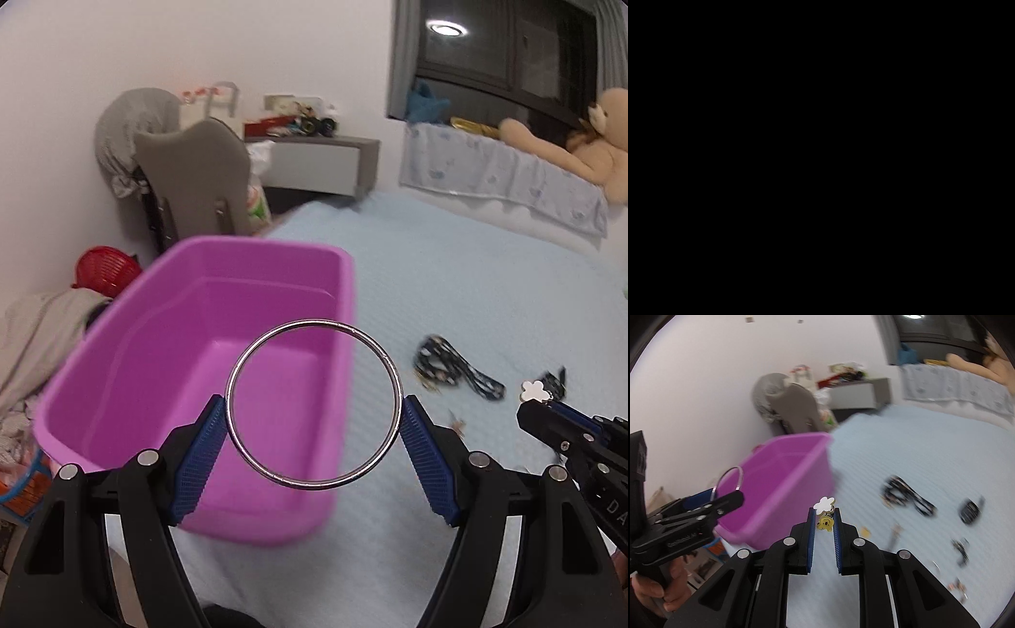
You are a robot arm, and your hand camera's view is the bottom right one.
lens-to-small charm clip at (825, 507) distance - 0.126 meters
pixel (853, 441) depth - 0.707 meters
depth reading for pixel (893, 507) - 0.368 meters
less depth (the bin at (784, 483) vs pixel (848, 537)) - pixel (848, 537)
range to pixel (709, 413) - 0.887 meters
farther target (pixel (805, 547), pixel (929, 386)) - pixel (929, 386)
